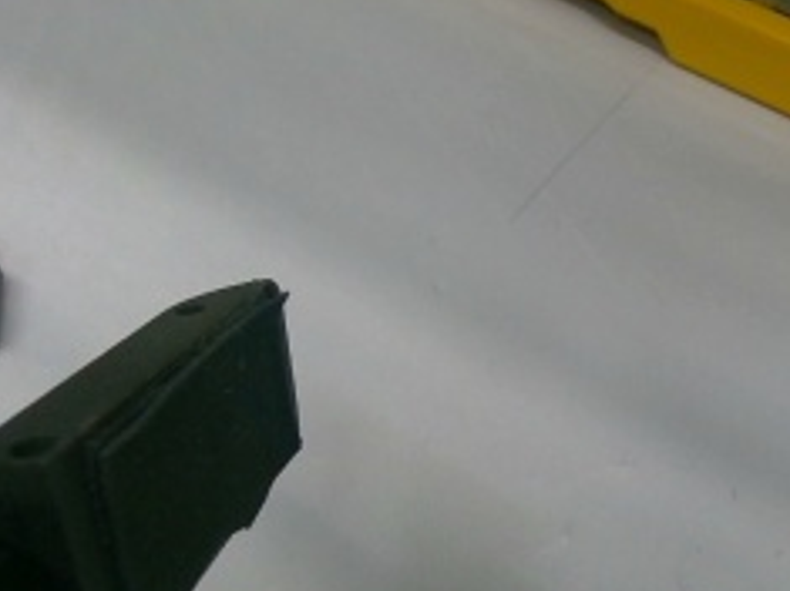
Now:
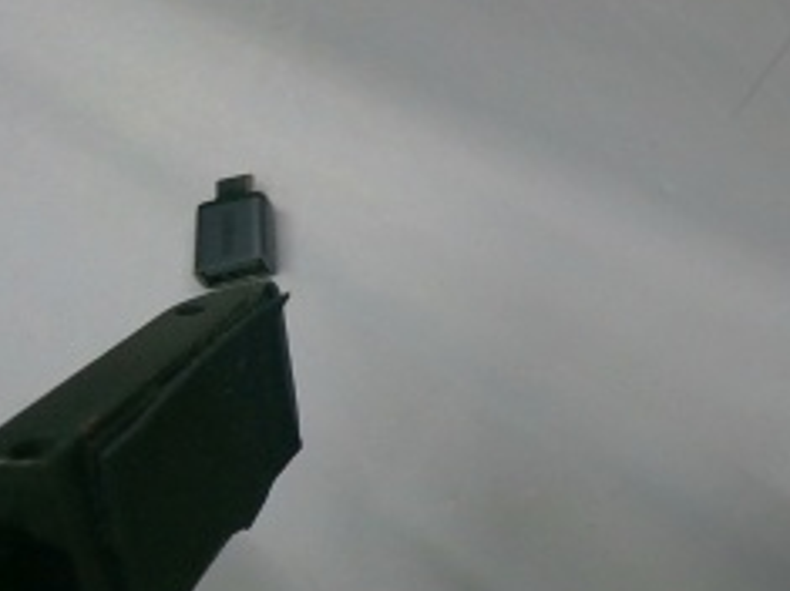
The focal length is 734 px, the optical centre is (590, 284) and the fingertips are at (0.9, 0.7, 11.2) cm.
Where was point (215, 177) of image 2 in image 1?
out of view
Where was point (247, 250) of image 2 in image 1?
out of view
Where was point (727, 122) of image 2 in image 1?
[505, 227]
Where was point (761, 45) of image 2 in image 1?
[542, 157]
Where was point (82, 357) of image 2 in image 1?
out of view
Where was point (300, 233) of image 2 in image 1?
[34, 305]
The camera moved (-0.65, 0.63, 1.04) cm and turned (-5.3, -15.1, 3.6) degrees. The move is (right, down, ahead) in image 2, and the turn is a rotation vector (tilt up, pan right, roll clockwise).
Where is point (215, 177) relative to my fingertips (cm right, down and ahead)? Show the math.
Same point in image 1: out of view, so can't triangulate
Estimated depth ≈ 16.5 cm
Right of the camera = (x - centre x) × depth / focal length = (215 - 590) × 16.5 / 734 = -8.4 cm
Down from the camera = (y - centre y) × depth / focal length = (177 - 284) × 16.5 / 734 = -2.4 cm
From the fingertips = (right, down, depth) - fingertips = (-8.4, -2.4, 16.5) - (0.9, 0.7, 11.2) = (-9.3, -3.1, 5.3) cm
Between the fingers? no
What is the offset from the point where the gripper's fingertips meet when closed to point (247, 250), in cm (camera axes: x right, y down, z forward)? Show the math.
Same point in image 1: out of view, so can't triangulate
Estimated depth ≈ 14.3 cm
Right of the camera = (x - centre x) × depth / focal length = (247 - 590) × 14.3 / 734 = -6.7 cm
Down from the camera = (y - centre y) × depth / focal length = (250 - 284) × 14.3 / 734 = -0.7 cm
From the fingertips = (right, down, depth) - fingertips = (-6.7, -0.7, 14.3) - (0.9, 0.7, 11.2) = (-7.6, -1.4, 3.1) cm
Between the fingers? no
